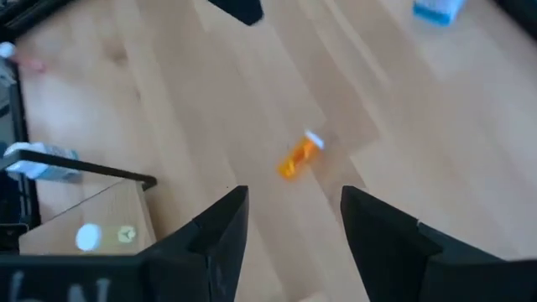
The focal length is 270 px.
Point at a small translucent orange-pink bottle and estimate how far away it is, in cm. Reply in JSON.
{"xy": [310, 146], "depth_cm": 34.4}
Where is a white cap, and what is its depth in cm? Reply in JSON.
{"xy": [90, 231], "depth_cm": 27.9}
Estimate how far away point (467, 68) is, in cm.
31.8
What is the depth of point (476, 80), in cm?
31.2
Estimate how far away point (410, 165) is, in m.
0.307
